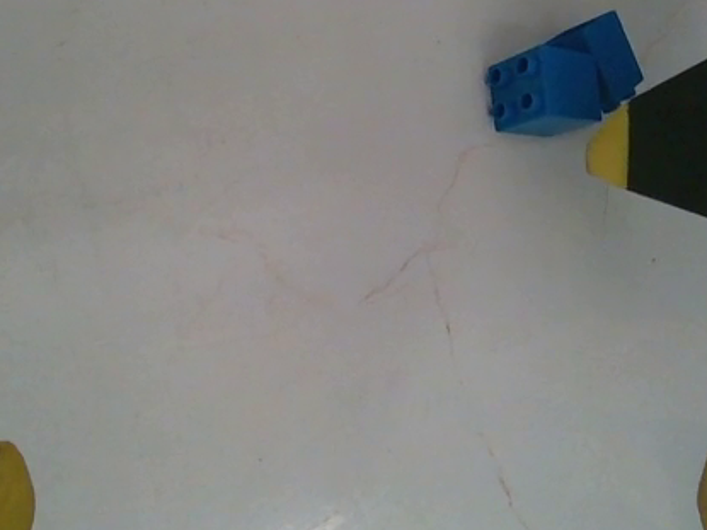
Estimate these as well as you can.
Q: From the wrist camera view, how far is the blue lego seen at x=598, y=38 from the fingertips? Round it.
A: about 0.28 m
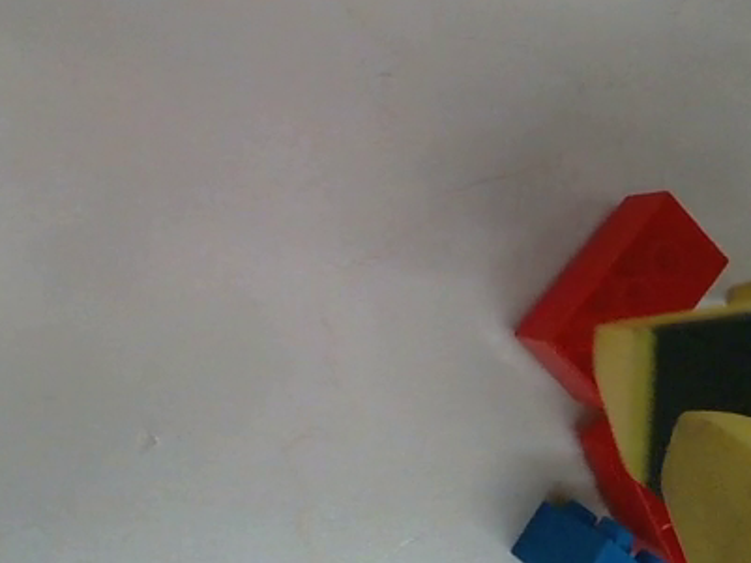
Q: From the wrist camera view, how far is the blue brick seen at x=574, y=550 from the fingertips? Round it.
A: about 0.16 m
